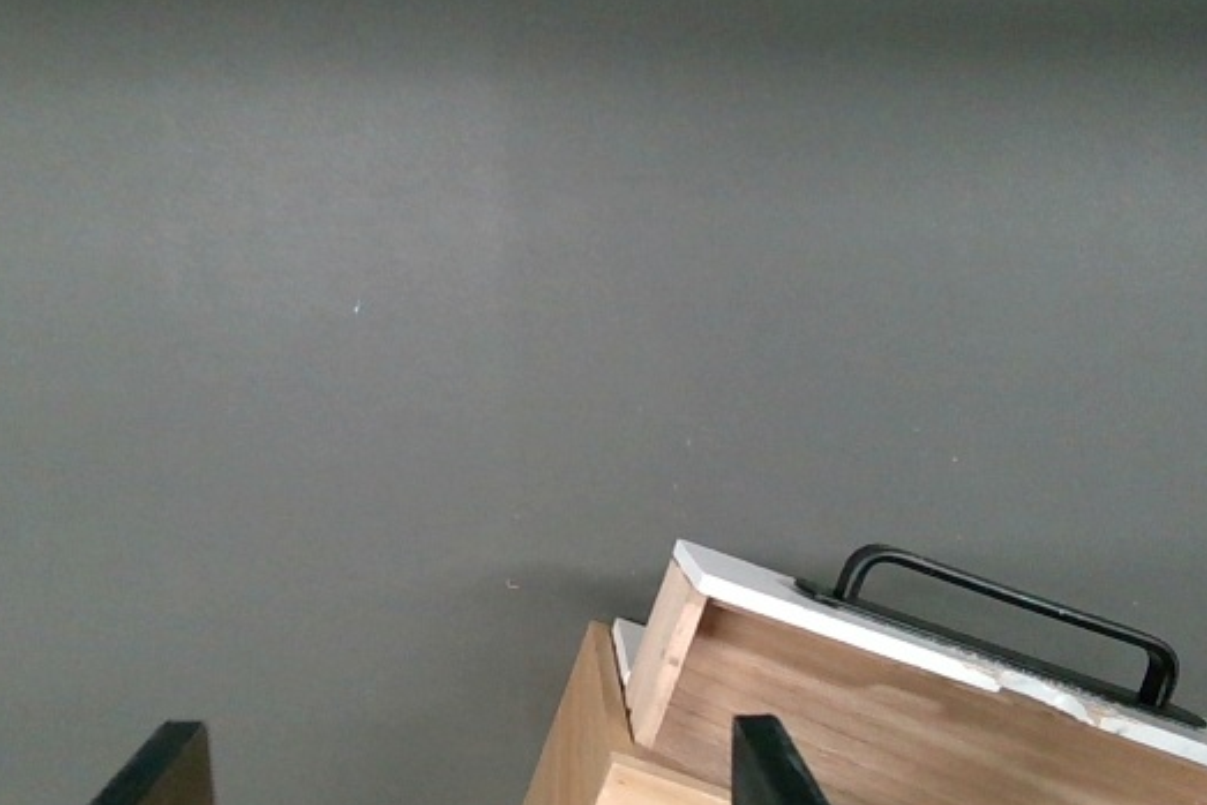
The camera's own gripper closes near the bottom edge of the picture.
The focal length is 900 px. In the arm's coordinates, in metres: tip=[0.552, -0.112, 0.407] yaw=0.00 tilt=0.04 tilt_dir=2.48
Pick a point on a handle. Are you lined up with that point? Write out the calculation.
Handle: pixel (1161, 672)
Where the gripper would land: (537, 494)
Offset right in the picture ≈ 0.302 m
Offset up in the picture ≈ -0.072 m
Picture right, in the arm's axes = (cos(yaw), sin(yaw)) = (cos(0.00), sin(0.00)) = (1.000, 0.000)
Picture up, in the arm's axes = (-sin(yaw), cos(yaw)) = (0.000, 1.000)
Move = offset right * picture right + offset up * picture up = 0.302 * (1.000, 0.000) + (-0.072) * (0.000, 1.000) = (0.302, -0.072) m
Target = tip + move = (0.552, -0.112) + (0.302, -0.072) = (0.854, -0.184) m
Distance to move = sqrt(0.302^2 + (-0.072)^2) = 0.310 m
Lined up (within 0.02 m)? 0.310 >= 0.02, so no
